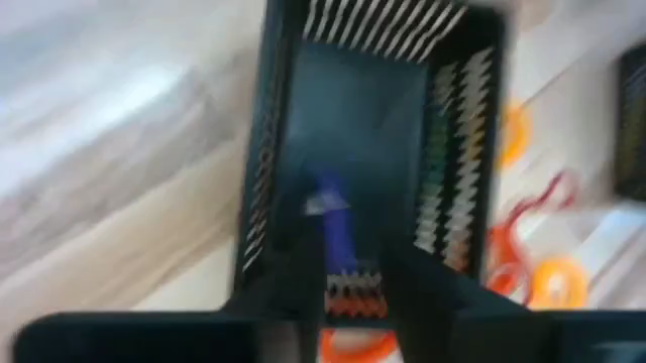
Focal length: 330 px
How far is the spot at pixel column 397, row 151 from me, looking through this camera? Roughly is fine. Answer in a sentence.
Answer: Along the camera's viewing axis, the spot at pixel column 397, row 151 is 20 cm out.
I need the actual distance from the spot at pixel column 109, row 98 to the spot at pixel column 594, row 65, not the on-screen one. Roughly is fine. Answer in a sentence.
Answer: The direct distance between the spot at pixel column 109, row 98 and the spot at pixel column 594, row 65 works out to 36 cm.
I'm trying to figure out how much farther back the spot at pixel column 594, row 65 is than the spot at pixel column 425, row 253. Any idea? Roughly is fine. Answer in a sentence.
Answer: The depth gap between the spot at pixel column 425, row 253 and the farther spot at pixel column 594, row 65 is 19 cm.
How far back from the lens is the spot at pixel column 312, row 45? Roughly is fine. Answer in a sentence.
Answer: The range from the camera to the spot at pixel column 312, row 45 is 18 cm.
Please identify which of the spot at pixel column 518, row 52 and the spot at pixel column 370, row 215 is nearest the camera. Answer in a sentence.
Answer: In this photo, of the spot at pixel column 518, row 52 and the spot at pixel column 370, row 215, the one closer to the camera is the spot at pixel column 370, row 215.
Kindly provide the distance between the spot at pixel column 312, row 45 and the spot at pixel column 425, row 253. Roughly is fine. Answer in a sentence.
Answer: The real-world distance between the spot at pixel column 312, row 45 and the spot at pixel column 425, row 253 is approximately 14 cm.
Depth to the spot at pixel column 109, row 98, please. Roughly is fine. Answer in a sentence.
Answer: From the viewpoint of this photo, the spot at pixel column 109, row 98 is 16 cm away.
